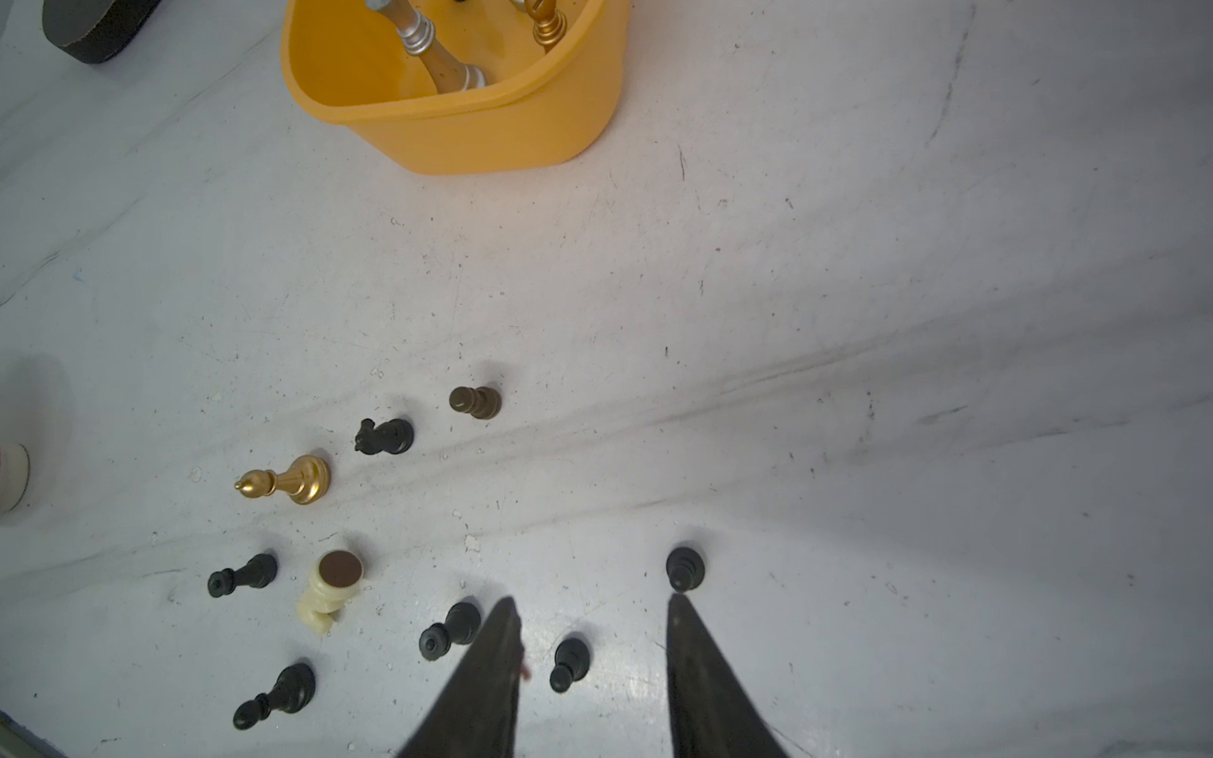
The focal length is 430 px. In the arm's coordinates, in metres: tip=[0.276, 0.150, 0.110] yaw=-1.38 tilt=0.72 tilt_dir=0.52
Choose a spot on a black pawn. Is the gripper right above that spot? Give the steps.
Black pawn: pixel (568, 662)
Going straight down, the gripper lands at: (652, 550)
Offset right in the image ≈ -0.035 m
Offset up in the image ≈ -0.042 m
Image right, in the arm's axes = (cos(yaw), sin(yaw)) = (cos(-1.38), sin(-1.38)) = (0.190, -0.982)
Image up, in the arm's axes = (-sin(yaw), cos(yaw)) = (0.982, 0.190)
Move = offset right × image right + offset up × image up = -0.035 × (0.190, -0.982) + (-0.042) × (0.982, 0.190) = (-0.048, 0.026) m
New position = tip + move = (0.276, 0.150) + (-0.048, 0.026) = (0.228, 0.176) m
Distance to move = √((-0.048)² + 0.026²) = 0.055 m
Lined up (within 0.02 m)? 0.055 ≥ 0.02, so no
